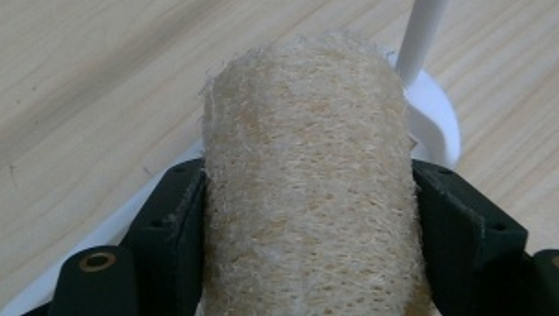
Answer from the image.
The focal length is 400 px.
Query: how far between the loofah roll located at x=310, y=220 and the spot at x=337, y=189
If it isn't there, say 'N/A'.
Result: 0.7 centimetres
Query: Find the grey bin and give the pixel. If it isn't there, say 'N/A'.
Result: N/A
